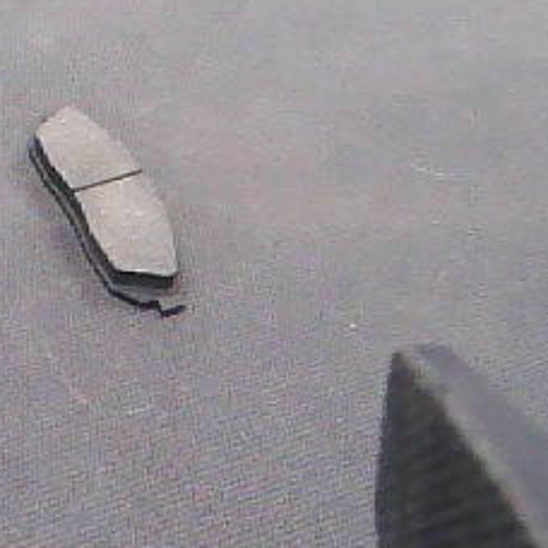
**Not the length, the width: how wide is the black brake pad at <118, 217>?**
3.6 centimetres

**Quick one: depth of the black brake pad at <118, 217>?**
45.3 centimetres

